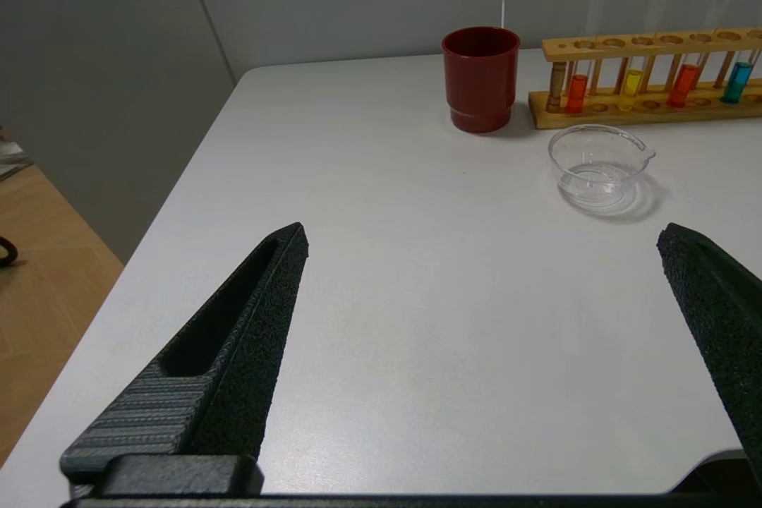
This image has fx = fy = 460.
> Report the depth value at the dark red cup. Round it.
Its depth is about 19 inches.
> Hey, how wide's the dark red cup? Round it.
3 inches, roughly.
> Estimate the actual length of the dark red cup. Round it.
Around 4 inches long.
